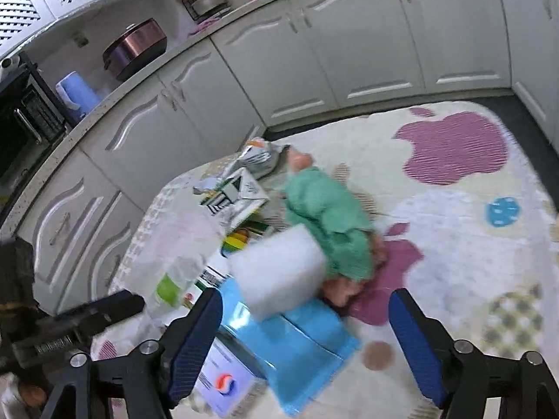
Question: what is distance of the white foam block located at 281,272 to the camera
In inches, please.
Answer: The white foam block located at 281,272 sits about 6.3 inches away.

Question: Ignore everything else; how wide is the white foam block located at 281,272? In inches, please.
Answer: Maybe 2.2 inches.

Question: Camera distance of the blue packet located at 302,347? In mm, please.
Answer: Its depth is about 160 millimetres.

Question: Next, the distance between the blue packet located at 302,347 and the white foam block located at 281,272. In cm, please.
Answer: It's about 5.2 centimetres.

